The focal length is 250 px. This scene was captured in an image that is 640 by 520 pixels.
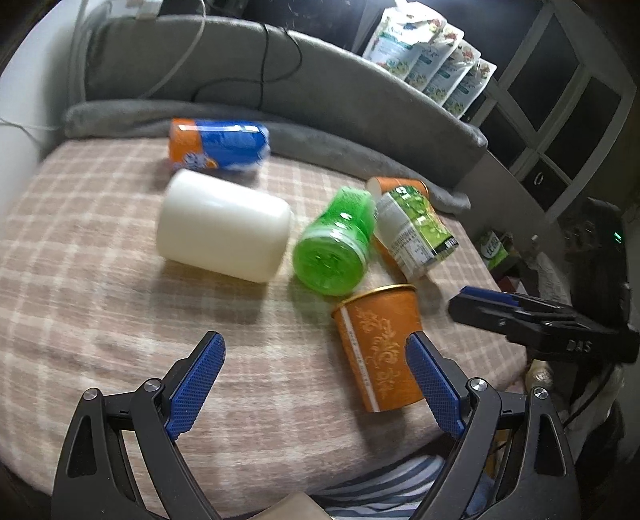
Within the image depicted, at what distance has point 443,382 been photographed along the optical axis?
7.4cm

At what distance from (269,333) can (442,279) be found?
10.85 inches

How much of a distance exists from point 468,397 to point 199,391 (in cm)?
10.0

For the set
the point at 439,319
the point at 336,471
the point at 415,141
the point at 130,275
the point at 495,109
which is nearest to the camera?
the point at 336,471

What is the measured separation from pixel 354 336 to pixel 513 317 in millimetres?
111

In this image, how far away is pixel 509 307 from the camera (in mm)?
116

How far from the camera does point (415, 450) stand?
170 millimetres

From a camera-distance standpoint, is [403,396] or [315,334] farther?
[315,334]

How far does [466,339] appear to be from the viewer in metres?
0.276

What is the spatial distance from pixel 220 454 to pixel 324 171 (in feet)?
1.305

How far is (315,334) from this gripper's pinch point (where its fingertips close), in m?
0.077

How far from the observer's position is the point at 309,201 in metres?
0.320

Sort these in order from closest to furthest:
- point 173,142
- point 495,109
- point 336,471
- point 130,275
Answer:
1. point 336,471
2. point 130,275
3. point 173,142
4. point 495,109

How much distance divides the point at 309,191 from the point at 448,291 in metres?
0.249

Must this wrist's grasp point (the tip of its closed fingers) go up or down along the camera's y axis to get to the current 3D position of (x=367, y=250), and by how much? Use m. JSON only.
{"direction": "up", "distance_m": 0.048}

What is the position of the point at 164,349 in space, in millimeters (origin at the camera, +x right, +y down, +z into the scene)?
(-107, 59, 144)

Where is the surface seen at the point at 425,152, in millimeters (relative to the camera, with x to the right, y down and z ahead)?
(234, -241, 443)

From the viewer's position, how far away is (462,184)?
1.724 ft

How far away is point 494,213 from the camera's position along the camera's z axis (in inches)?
24.73

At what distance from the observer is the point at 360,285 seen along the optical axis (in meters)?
0.259

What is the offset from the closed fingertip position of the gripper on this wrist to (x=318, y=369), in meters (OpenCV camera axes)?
(0.003, 0.048, 0.054)

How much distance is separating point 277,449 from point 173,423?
108mm

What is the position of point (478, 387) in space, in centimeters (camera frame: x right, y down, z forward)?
(5.8, 4.3, 6.6)

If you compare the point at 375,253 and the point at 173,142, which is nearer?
the point at 173,142

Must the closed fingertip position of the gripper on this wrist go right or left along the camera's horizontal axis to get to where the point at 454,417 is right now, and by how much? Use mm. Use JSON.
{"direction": "right", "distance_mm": 46}

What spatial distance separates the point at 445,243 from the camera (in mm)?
245
